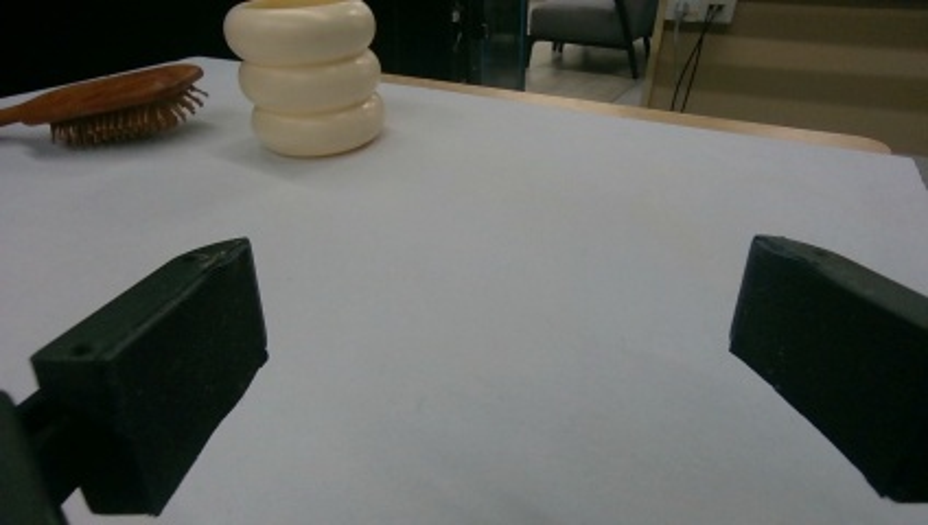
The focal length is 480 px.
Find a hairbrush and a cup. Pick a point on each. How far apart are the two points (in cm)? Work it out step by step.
Hairbrush: at (117, 103), depth: about 36.0 cm
Cup: at (305, 75), depth: about 32.0 cm
Gap in the image plane: about 15.7 cm
Depth gap = 36.0 - 32.0 = 4.0 cm
Distance = sqrt(gap in the image plane^2 + depth gap^2) = sqrt(15.7^2 + 4.0^2) = 16.2 cm
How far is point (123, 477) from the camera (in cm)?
6.0
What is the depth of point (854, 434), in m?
0.07
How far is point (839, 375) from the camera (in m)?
0.07
